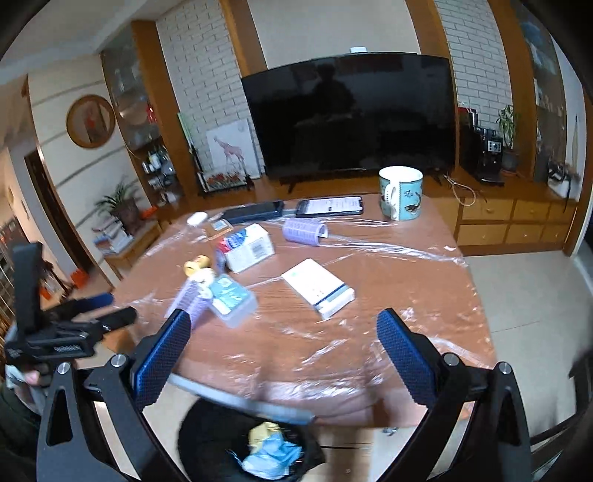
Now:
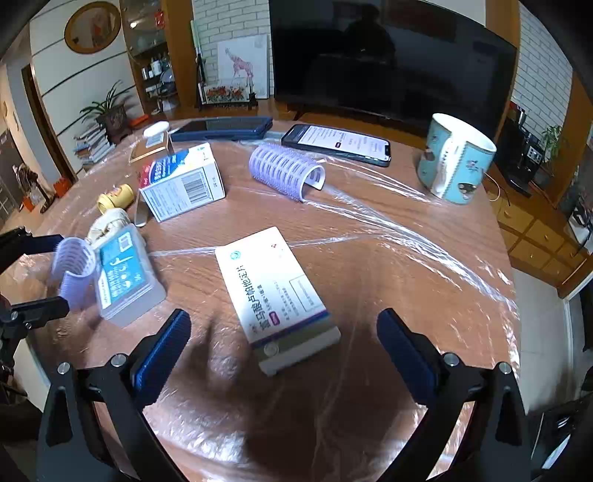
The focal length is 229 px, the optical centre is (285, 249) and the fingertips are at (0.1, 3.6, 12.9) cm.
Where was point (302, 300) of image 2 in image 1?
[333, 282]
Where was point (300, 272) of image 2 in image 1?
[328, 273]
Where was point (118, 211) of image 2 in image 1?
[207, 269]
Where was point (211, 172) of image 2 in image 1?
[266, 239]
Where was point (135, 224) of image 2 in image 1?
[225, 274]
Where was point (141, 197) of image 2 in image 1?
[223, 259]
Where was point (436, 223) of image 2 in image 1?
[398, 234]
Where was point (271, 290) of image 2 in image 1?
[317, 282]
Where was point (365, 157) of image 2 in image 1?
[347, 211]
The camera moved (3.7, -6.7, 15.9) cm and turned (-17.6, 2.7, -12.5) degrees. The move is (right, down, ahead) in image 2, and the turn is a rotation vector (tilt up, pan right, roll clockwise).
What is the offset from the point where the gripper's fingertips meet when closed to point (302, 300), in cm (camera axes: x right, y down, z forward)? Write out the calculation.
Match in image 1: (333, 282)
Lens distortion: small
Corrected for the turn = (333, 282) rotated by (17.6, -2.7, 12.5) degrees = (321, 220)
Parallax in y = 220 − 300 = -80 px
Pixels from centre = 220 − 249 = -29 px
Depth = (focal length × move down − pixels from centre × move ahead) / parallax = (229 × (-6.7) − (-29) × 15.9) / (-80) = (-1534.3 − (-461.1)) / (-80) = -1073.2 / (-80) = 13.4 cm
Right of the camera ≈ 1.1 cm
Down from the camera ≈ 3.1 cm
Offset = (right, down, depth) − fingertips = (1.1, 3.1, 13.4) − (0.1, 3.6, 12.9) = (1.0, -0.5, 0.5) cm
Would closing now pinch that exact spot? maybe
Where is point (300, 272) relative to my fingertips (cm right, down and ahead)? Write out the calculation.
Match in image 1: (328, 273)
Lens distortion: small
Corrected for the turn = (328, 273) rotated by (17.6, -2.7, 12.5) degrees = (319, 210)
Parallax in y = 210 − 272 = -62 px
Pixels from centre = 210 − 249 = -39 px
Depth = (focal length × move down − pixels from centre × move ahead) / parallax = (229 × (-6.7) − (-39) × 15.9) / (-62) = (-1534.3 − (-620.1)) / (-62) = -914.2 / (-62) = 14.7 cm
Right of the camera = (x − centre x) × depth / focal length = (300 − 285) × 14.7 / 229 = 1.0 cm
Down from the camera = (y − centre y) × depth / focal length = (272 − 249) × 14.7 / 229 = 1.5 cm
Offset = (right, down, depth) − fingertips = (1.0, 1.5, 14.7) − (0.1, 3.6, 12.9) = (0.9, -2.1, 1.8) cm
Would closing now pinch that exact spot? no
